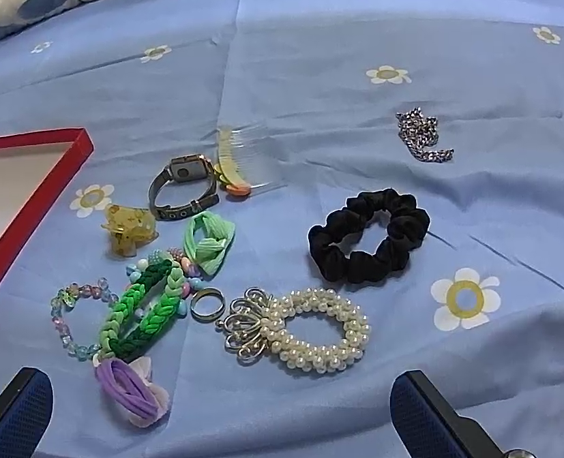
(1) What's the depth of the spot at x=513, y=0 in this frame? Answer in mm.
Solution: It's about 587 mm away.
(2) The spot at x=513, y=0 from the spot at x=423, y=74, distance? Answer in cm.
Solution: They're about 38.4 cm apart.
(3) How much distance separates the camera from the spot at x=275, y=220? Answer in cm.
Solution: Maybe 31.5 cm.
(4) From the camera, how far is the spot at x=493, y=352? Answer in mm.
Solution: I'd estimate 211 mm.
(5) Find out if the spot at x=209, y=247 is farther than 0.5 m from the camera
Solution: No
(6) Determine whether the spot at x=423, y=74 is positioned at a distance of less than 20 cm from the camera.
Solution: No
